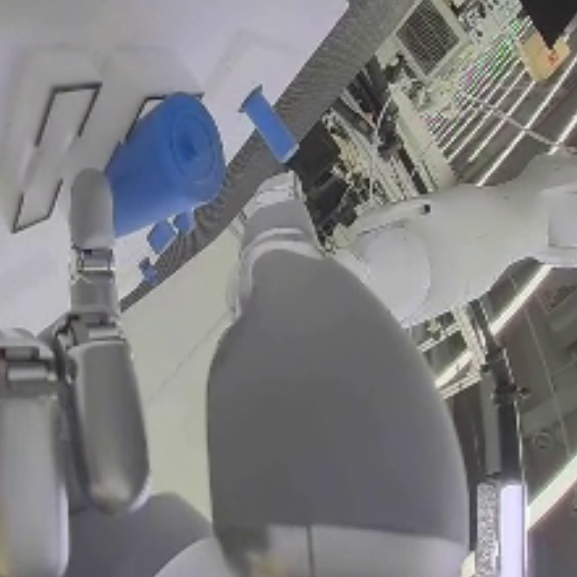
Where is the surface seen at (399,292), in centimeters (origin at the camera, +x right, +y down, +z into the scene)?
(12.0, 0.3, 38.2)

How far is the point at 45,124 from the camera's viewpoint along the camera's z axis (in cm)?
7.9

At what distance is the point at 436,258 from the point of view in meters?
0.40

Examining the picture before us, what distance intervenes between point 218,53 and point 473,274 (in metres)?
0.36

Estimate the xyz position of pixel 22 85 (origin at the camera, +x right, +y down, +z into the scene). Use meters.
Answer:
(-0.070, -0.048, 0.072)

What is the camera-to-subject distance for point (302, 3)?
0.663 ft

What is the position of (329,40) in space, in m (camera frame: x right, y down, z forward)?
(0.051, -0.187, 0.319)

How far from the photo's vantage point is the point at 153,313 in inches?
42.07

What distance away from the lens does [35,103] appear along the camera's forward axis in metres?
0.07

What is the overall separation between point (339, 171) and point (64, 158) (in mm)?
1919

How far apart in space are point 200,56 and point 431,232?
1.061 ft

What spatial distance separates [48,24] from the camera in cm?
6.8

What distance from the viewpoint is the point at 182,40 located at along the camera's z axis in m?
0.13

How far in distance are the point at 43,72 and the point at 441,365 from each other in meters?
2.78

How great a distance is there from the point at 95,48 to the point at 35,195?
1.86 inches

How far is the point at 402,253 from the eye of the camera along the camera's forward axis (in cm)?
38.4

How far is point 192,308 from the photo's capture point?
1144mm
